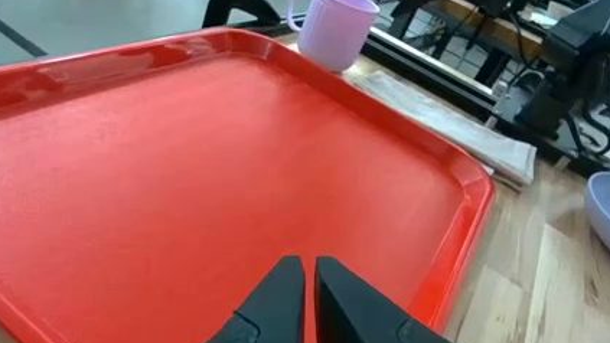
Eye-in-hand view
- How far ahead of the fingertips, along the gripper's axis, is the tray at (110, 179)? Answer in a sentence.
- Measured along the approach axis, the fingertips are short of the tray at (110, 179) by 21.4 cm.
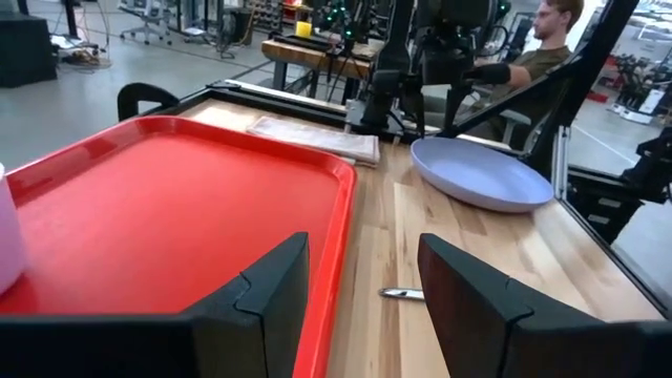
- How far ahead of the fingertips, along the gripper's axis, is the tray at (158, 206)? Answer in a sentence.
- Measured along the approach axis, the fingertips are short of the tray at (158, 206) by 25.9 cm.
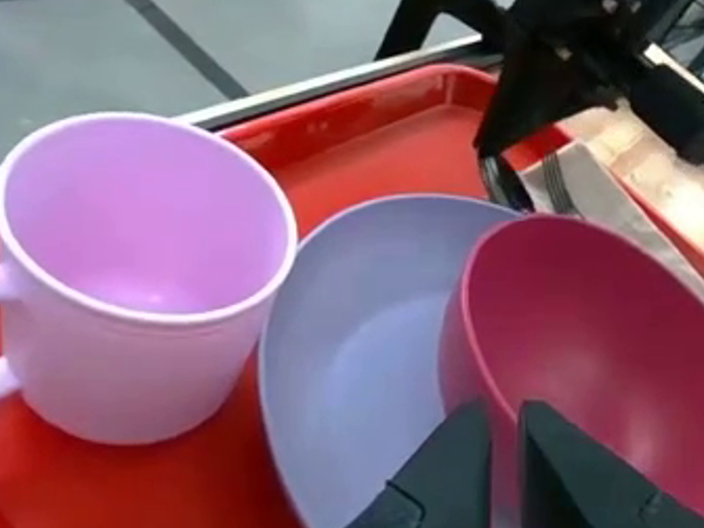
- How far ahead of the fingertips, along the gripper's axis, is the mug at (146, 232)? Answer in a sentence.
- Measured along the approach axis, the fingertips are short of the mug at (146, 232) by 15.8 cm.
